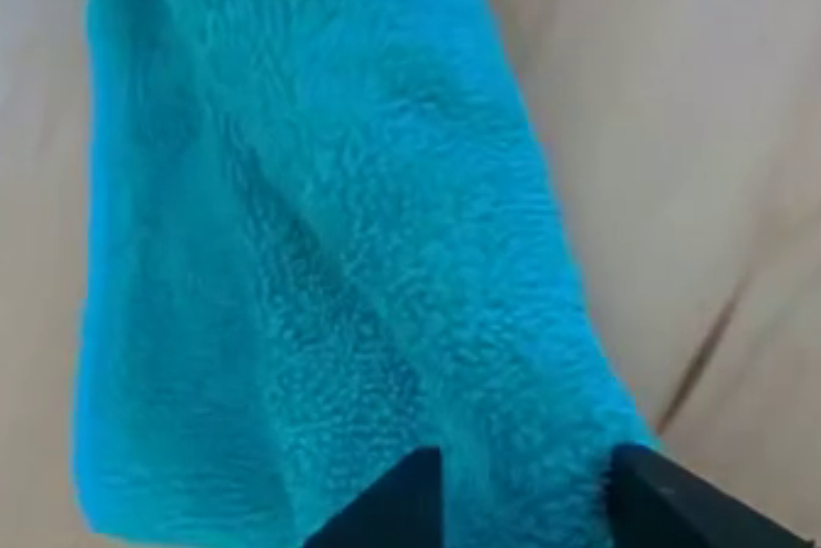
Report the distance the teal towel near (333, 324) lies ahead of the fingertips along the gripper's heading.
approx. 34 millimeters
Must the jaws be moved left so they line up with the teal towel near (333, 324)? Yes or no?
yes
